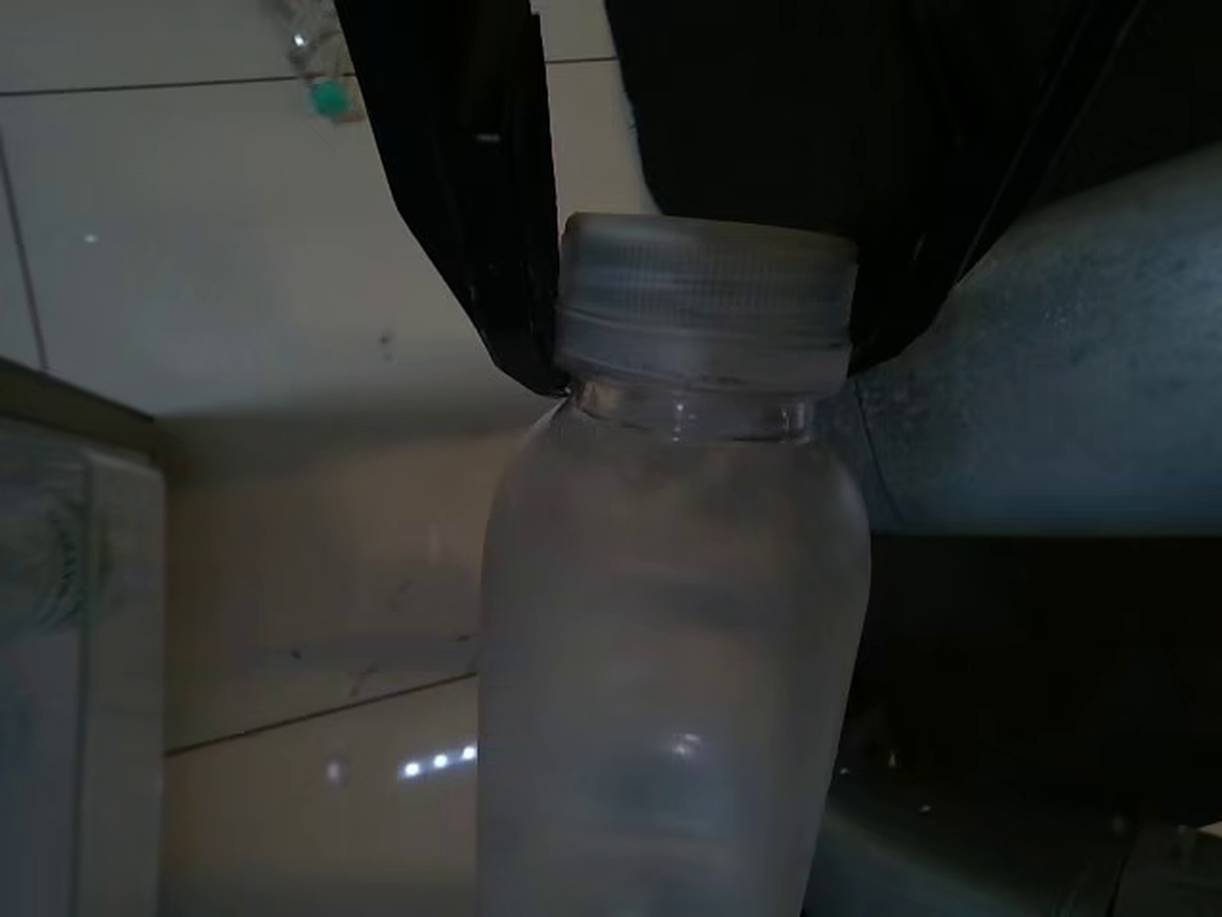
The width of the white cap located at [690, 304] is 1.8 centimetres.
The real-world length of the white cap located at [690, 304] comes to approximately 3.3 centimetres.
The distance from the camera to the bottle located at [722, 730] is 10.6 centimetres.
The white cap located at [690, 304] is at a depth of 8.3 centimetres.
